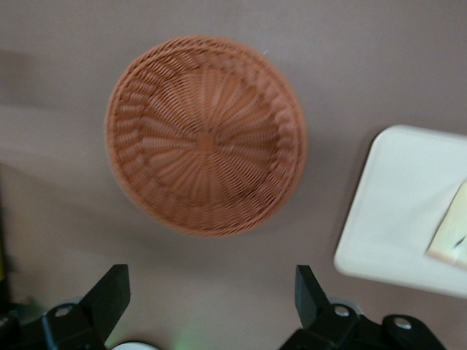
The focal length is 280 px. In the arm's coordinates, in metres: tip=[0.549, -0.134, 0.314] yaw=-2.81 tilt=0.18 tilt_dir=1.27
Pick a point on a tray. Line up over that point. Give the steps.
Tray: pixel (394, 211)
Spot straight below the gripper: (246, 154)
Offset right in the image ≈ 0.244 m
Offset up in the image ≈ -0.098 m
Image right, in the arm's axes = (cos(yaw), sin(yaw)) = (cos(-2.81), sin(-2.81)) = (-0.946, -0.326)
Image up, in the arm's axes = (-sin(yaw), cos(yaw)) = (0.326, -0.946)
Move = offset right × image right + offset up × image up = 0.244 × (-0.946, -0.326) + (-0.098) × (0.326, -0.946) = (-0.263, 0.013) m
Target = tip + move = (0.549, -0.134) + (-0.263, 0.013) = (0.286, -0.121) m
Length of the move = √((-0.263)² + 0.013²) = 0.263 m
Lined up already (within 0.02 m)? 0.263 ≥ 0.02, so no
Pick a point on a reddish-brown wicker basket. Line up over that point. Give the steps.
Reddish-brown wicker basket: pixel (205, 136)
Spot straight below the gripper: (246, 154)
Offset right in the image ≈ -0.066 m
Offset up in the image ≈ 0.028 m
Image right, in the arm's axes = (cos(yaw), sin(yaw)) = (cos(-2.81), sin(-2.81)) = (-0.946, -0.326)
Image up, in the arm's axes = (-sin(yaw), cos(yaw)) = (0.326, -0.946)
Move = offset right × image right + offset up × image up = -0.066 × (-0.946, -0.326) + 0.028 × (0.326, -0.946) = (0.072, -0.005) m
Target = tip + move = (0.549, -0.134) + (0.072, -0.005) = (0.621, -0.139) m
Length of the move = √(0.072² + (-0.005)²) = 0.072 m
Lined up already (within 0.02 m)? 0.072 ≥ 0.02, so no
